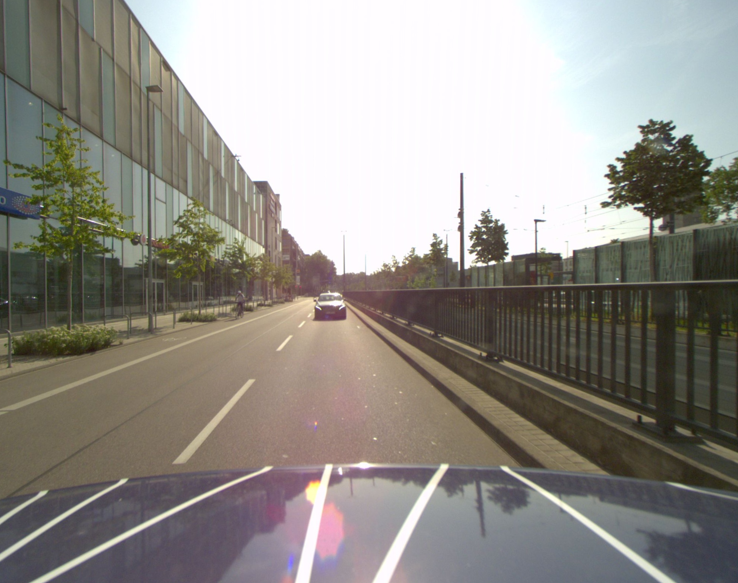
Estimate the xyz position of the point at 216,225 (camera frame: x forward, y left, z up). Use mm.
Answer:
(31816, 14987, 6465)

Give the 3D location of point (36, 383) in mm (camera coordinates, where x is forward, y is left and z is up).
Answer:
(6196, 6806, -1880)

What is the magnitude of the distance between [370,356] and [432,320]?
6.53 feet

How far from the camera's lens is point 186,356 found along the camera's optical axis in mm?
8799

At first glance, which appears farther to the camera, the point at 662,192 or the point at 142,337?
the point at 142,337

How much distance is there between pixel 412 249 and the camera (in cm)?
4093

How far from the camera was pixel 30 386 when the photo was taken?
591 cm

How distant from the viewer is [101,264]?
15264 mm

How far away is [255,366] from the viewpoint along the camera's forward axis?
7.48 meters

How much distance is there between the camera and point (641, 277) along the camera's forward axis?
12.6m

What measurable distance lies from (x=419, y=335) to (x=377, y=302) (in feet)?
25.7

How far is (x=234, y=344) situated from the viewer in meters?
10.6

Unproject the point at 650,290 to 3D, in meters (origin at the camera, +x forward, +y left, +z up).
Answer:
(10.72, -7.86, 0.01)

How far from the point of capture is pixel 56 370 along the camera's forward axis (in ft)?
23.8

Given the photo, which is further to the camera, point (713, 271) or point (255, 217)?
point (255, 217)

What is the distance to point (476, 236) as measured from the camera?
68.4ft

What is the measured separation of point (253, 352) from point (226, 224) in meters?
29.6

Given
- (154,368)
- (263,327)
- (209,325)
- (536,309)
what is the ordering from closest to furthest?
(536,309)
(154,368)
(263,327)
(209,325)

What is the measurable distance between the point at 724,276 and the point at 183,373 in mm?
13965

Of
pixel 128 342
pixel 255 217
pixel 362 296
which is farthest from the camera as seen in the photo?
pixel 255 217

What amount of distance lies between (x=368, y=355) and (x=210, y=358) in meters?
4.12

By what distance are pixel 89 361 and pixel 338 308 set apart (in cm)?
1304

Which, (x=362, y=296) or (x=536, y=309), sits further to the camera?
(x=362, y=296)
